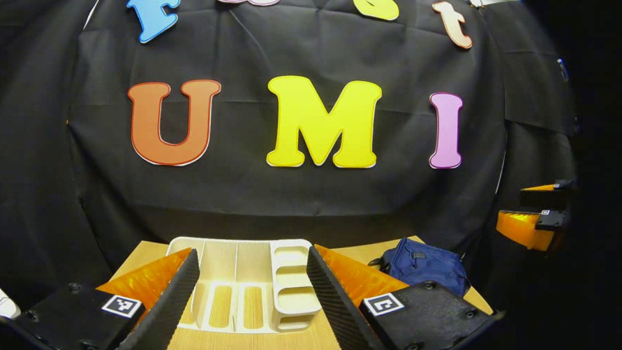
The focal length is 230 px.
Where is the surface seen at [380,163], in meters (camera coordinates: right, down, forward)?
(0.223, -0.038, 0.674)

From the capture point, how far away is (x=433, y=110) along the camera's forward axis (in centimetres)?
66.1

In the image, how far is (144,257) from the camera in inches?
20.00

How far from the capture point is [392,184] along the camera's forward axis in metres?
0.708

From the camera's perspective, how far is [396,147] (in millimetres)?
674

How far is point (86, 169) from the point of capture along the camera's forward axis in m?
0.457

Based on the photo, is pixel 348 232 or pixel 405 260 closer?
pixel 405 260

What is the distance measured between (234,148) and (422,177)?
644 mm

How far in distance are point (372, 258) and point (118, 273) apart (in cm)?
81.3

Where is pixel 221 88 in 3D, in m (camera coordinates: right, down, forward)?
(-0.236, -0.271, 0.524)

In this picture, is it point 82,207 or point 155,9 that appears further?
point 82,207

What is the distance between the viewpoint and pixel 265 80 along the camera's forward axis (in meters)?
0.545

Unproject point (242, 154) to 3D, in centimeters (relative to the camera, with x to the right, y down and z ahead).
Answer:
(-18.6, -6.5, 58.0)

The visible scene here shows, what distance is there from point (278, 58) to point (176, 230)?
68.3 centimetres

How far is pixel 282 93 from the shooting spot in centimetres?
55.9

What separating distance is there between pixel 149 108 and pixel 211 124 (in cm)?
20.7

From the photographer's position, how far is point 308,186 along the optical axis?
0.643m

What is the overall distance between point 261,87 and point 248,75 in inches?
2.17

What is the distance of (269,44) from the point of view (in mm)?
521

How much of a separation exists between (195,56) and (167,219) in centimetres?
58.0

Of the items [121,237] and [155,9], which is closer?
[155,9]
